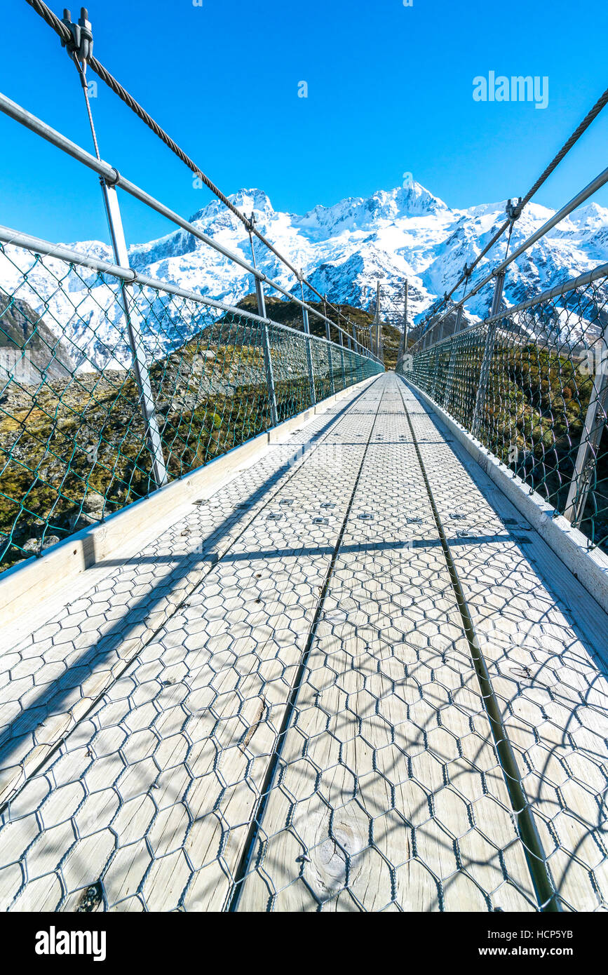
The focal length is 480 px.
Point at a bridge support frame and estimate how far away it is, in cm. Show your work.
Position in the image: (134, 335)
Edges: (102, 177), (160, 485)
Size in the image = sqrt((160 - 102)^2 + (485 - 177)^2) = 313 px
True size: about 115.0 cm
Distance from the camera = focal length * true size / size in the image = 480 * 115.0 / 313 = 176.4 cm
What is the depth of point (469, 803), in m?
0.87
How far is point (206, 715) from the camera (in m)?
1.03
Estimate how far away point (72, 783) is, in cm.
91.8
